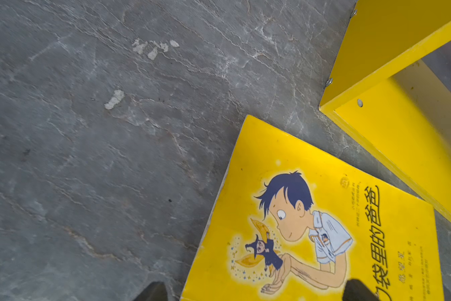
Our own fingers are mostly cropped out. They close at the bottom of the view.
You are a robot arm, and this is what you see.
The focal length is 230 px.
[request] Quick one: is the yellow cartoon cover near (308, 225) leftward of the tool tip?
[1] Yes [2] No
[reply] 2
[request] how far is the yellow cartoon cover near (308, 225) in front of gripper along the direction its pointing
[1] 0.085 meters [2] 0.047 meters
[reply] 1
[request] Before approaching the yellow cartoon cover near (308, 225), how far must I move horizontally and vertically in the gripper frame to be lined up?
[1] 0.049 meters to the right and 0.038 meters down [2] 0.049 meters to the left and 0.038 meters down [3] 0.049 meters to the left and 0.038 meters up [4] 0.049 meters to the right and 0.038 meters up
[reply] 1
